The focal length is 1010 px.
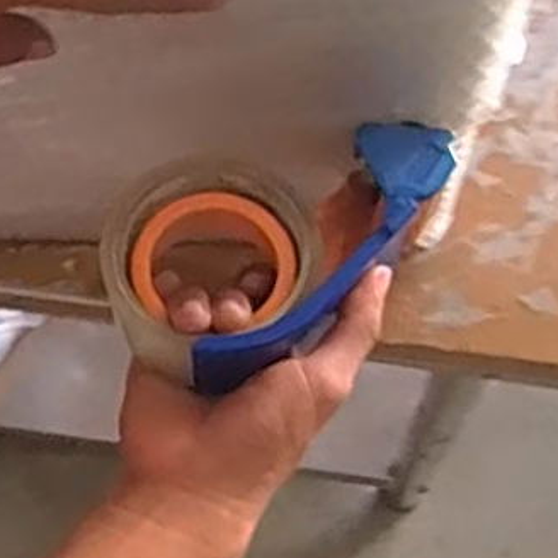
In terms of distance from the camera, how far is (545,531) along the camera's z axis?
4.370 ft

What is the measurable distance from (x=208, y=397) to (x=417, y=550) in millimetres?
970

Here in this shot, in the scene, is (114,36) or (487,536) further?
(487,536)

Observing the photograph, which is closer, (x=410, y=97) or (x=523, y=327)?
(x=410, y=97)

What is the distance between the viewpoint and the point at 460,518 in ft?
4.445

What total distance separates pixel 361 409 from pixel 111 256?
2.589ft

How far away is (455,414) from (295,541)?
455 millimetres

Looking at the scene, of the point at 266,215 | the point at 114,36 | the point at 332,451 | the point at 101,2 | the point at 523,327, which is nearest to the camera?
the point at 101,2

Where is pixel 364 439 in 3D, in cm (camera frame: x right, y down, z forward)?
(10.3, 19.2, 119.1)

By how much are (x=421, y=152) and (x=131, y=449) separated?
18.1cm

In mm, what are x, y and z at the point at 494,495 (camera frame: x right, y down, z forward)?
(297, 299, 1364)

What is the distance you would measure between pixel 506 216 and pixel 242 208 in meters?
0.225

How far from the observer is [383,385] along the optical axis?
1172 millimetres

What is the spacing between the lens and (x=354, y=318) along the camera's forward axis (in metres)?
0.442

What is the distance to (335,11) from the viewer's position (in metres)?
0.394

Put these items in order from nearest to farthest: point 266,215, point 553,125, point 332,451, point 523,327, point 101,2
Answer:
point 101,2 < point 266,215 < point 523,327 < point 553,125 < point 332,451

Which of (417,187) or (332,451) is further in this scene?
(332,451)

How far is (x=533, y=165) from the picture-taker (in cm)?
63.0

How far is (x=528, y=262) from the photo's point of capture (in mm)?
601

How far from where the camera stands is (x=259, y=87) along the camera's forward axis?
0.429 m

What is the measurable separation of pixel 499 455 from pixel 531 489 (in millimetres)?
64

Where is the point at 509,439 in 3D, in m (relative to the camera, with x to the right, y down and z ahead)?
(0.323, 0.225, 1.390)

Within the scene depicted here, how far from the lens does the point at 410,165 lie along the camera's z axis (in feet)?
1.461
